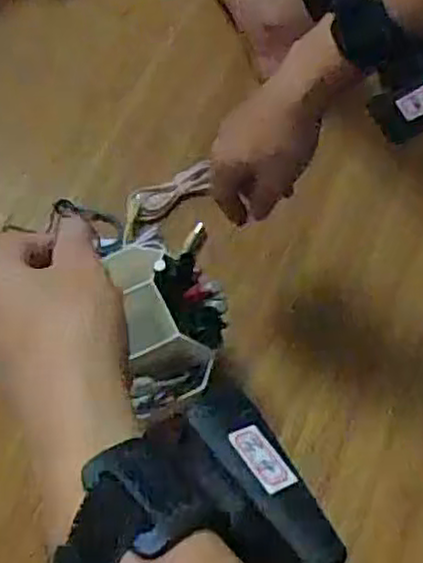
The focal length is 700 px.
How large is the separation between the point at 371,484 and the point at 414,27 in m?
0.418

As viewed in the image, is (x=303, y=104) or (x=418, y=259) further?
(x=418, y=259)

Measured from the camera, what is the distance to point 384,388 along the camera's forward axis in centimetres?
69.3

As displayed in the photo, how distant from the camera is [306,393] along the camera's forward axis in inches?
26.97

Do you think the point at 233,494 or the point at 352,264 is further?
the point at 352,264

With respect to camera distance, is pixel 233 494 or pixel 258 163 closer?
pixel 233 494

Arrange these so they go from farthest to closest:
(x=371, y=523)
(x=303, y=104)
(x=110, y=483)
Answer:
(x=371, y=523), (x=303, y=104), (x=110, y=483)

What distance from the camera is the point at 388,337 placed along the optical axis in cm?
70.5

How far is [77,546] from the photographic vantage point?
20.3cm

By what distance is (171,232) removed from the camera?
0.708 metres

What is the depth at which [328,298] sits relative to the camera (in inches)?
27.71

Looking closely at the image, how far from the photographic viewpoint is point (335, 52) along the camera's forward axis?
1.348 feet

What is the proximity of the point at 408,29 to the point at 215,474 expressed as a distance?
280mm

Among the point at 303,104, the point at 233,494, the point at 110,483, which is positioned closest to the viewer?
the point at 110,483

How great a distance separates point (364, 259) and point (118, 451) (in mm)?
520

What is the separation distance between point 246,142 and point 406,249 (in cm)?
27.8

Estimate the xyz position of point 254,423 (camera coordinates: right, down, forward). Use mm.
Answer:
(15, 51, 267)

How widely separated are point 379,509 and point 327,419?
84 mm

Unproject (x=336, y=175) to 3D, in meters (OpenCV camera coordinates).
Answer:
(0.122, -0.105, 0.692)

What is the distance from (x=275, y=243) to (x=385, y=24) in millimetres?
325

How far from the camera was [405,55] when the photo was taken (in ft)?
1.329

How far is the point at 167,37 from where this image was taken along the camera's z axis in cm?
78.4

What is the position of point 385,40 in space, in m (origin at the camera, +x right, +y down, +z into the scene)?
(0.101, -0.140, 0.400)
